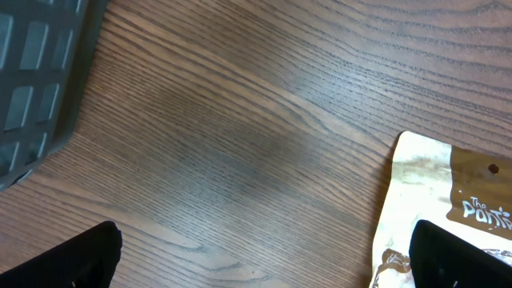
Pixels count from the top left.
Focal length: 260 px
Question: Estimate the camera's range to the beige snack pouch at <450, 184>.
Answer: The camera is 22.0 cm from the beige snack pouch at <450, 184>.

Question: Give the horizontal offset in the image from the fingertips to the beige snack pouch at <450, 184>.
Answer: Estimate: 16.6 cm right.

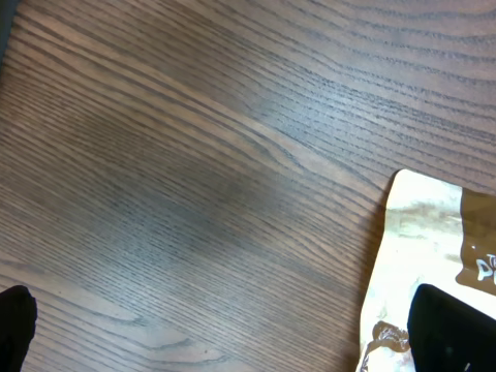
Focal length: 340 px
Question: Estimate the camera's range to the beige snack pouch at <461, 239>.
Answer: The camera is 22.0 cm from the beige snack pouch at <461, 239>.

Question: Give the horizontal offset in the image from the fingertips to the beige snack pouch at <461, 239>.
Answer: Estimate: 16.6 cm right.

